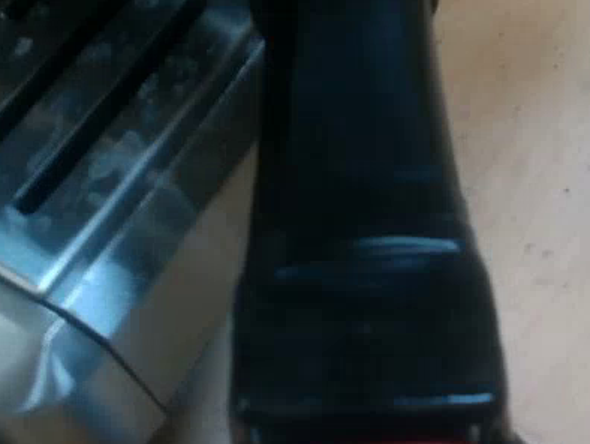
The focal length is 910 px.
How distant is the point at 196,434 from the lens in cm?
22.1

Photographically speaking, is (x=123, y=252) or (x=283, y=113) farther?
(x=123, y=252)

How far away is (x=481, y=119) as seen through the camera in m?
0.269

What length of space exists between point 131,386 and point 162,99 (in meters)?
0.061

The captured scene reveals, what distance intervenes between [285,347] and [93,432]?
117mm

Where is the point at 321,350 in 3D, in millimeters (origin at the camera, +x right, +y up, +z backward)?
(2, -12, -83)

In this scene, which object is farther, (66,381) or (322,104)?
(66,381)

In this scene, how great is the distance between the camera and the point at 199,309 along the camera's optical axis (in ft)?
0.673

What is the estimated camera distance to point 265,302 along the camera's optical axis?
8.5 cm

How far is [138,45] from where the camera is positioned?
204 millimetres

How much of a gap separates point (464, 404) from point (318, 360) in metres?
0.014

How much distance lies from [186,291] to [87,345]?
2.7 cm

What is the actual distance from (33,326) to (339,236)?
0.335ft

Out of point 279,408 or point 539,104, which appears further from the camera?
point 539,104

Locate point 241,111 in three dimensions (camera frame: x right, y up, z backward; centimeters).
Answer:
(-1.2, 2.4, -20.1)

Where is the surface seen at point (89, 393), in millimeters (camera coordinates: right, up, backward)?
(-40, -34, -179)

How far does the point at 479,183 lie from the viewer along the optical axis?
25.9cm

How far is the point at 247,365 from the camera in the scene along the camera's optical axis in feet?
0.269

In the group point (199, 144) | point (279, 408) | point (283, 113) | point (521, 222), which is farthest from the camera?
point (521, 222)

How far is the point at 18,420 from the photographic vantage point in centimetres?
17.5

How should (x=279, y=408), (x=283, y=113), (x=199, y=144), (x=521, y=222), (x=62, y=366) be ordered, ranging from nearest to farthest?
(x=279, y=408) → (x=283, y=113) → (x=62, y=366) → (x=199, y=144) → (x=521, y=222)

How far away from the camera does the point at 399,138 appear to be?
9.8 cm

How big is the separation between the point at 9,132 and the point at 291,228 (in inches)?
4.68
